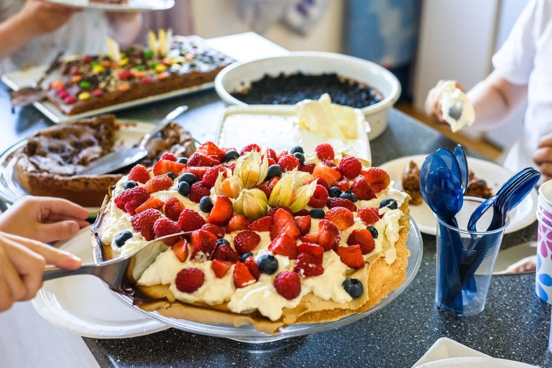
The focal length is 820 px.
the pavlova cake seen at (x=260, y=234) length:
26.1 centimeters
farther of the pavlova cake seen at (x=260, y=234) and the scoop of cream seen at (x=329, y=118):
the scoop of cream
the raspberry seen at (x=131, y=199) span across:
2.2 centimeters
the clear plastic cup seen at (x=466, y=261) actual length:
10.5 centimeters
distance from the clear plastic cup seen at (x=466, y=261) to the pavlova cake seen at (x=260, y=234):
18.1 centimeters
